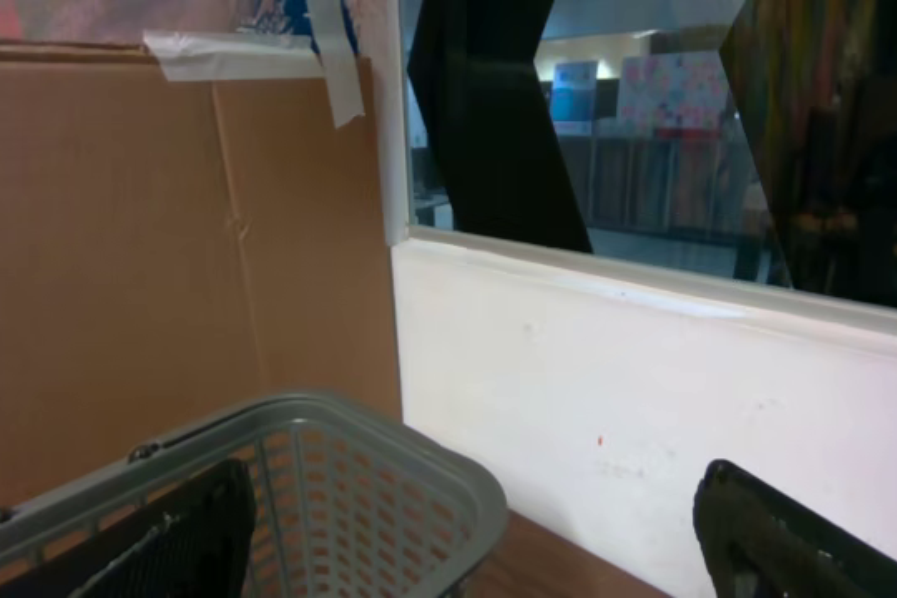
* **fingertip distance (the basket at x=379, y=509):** 44 cm
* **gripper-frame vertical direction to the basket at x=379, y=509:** down
